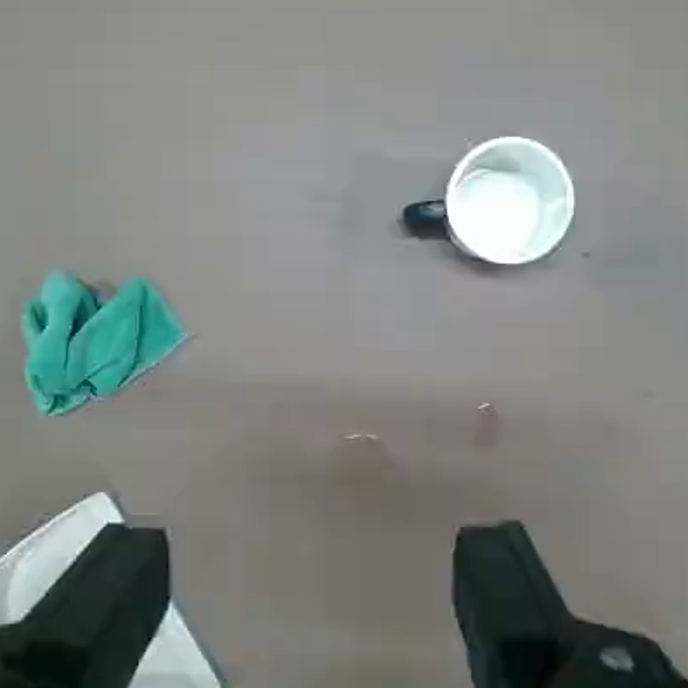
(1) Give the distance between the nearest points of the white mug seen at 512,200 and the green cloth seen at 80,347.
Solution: 8.6 inches.
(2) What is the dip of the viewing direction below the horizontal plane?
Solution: 83°.
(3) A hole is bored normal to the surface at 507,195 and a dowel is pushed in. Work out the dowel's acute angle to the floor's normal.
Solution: 2°.
